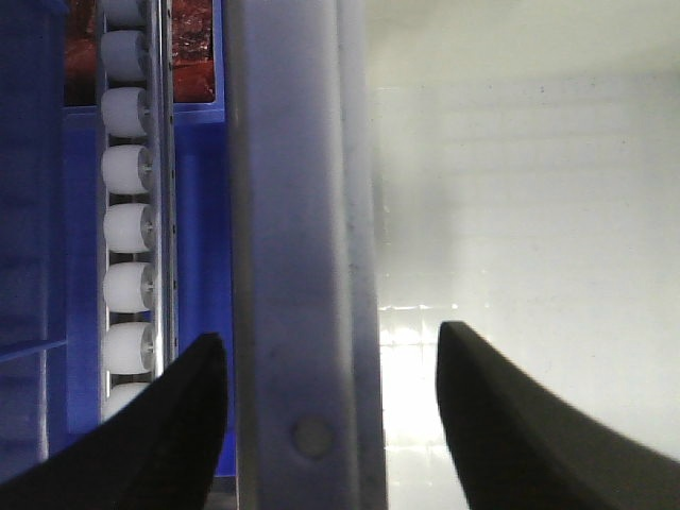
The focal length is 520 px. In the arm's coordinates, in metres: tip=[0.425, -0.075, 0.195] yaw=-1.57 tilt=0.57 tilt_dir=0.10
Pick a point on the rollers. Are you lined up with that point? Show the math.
Rollers: pixel (131, 227)
Where the gripper would land: (328, 360)
Gap right in the image ≈ -0.125 m
Gap up in the image ≈ 0.064 m
Image right, in the arm's axes = (cos(yaw), sin(yaw)) = (cos(-1.57), sin(-1.57)) = (0.001, -1.000)
Image up, in the arm's axes = (-sin(yaw), cos(yaw)) = (1.000, 0.001)
Move = gap right × image right + gap up × image up = -0.125 × (0.001, -1.000) + 0.064 × (1.000, 0.001) = (0.064, 0.125) m
Target = tip + move = (0.425, -0.075) + (0.064, 0.125) = (0.489, 0.050) m
Length of the move = √(0.064² + 0.125²) = 0.140 m
Lined up (within 0.02 m)? 0.140 ≥ 0.02, so no
